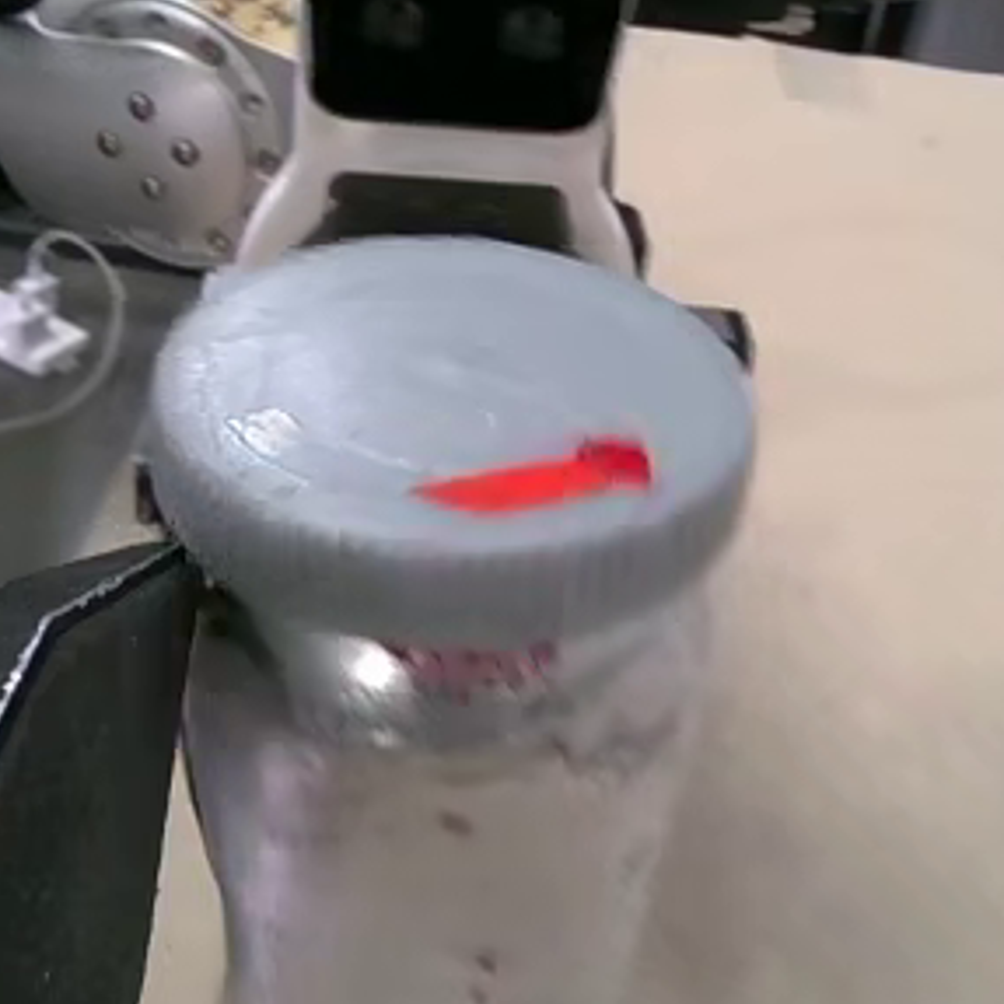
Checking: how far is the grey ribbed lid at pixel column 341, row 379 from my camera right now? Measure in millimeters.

103 mm

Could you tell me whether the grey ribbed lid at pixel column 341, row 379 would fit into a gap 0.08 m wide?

Yes

